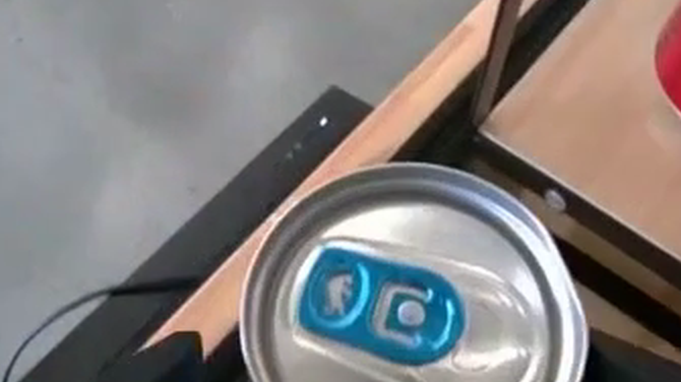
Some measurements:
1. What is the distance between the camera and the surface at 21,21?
1.48 m.
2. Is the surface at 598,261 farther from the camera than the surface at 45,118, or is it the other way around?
The surface at 45,118.
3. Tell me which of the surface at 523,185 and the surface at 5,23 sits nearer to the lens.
The surface at 523,185.
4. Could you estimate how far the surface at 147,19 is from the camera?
1.48 m.
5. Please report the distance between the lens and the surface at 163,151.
1.32 m.
